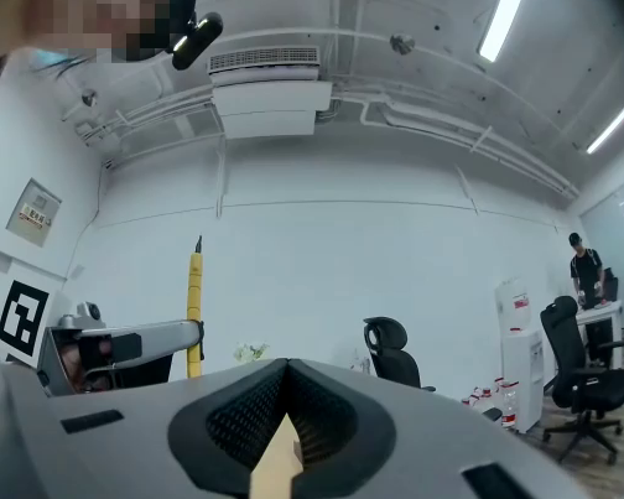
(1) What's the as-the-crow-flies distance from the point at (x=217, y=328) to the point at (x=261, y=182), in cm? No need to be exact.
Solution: Around 130cm.
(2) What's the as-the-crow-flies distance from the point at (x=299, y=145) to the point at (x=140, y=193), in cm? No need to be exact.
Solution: Around 183cm.
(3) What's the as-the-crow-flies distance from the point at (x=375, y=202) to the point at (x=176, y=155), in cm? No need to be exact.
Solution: Around 227cm.
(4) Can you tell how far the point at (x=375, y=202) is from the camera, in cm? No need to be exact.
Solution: 164cm from the camera.
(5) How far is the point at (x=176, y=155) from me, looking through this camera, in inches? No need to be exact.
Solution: Roughly 70in.
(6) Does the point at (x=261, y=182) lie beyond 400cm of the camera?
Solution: No
